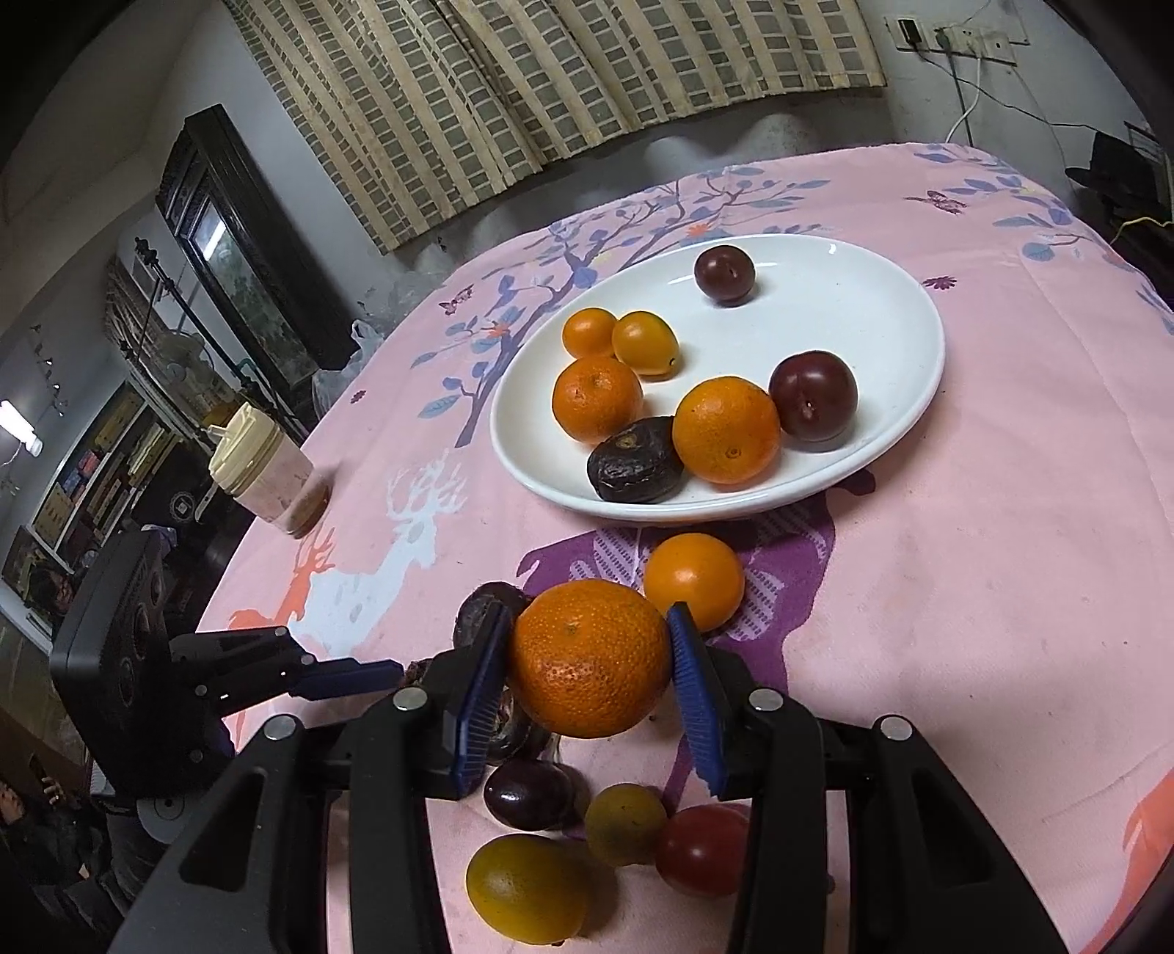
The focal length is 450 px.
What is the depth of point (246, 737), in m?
0.23
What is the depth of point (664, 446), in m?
0.18
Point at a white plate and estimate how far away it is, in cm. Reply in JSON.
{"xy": [833, 296], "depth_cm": 23.1}
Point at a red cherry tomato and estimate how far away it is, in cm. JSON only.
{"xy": [703, 842], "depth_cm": 9.1}
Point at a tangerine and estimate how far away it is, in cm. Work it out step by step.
Pixel: (596, 398)
Edges: (557, 420), (633, 372)
Size in the image = sqrt((633 - 557)^2 + (420 - 372)^2) = 90 px
Physical size ≈ 4.6 cm
Distance = focal length * physical size / size in the image = 450 * 4.6 / 90 = 23.0 cm
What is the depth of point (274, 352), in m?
1.47
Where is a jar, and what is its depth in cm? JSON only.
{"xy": [254, 465], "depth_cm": 31.5}
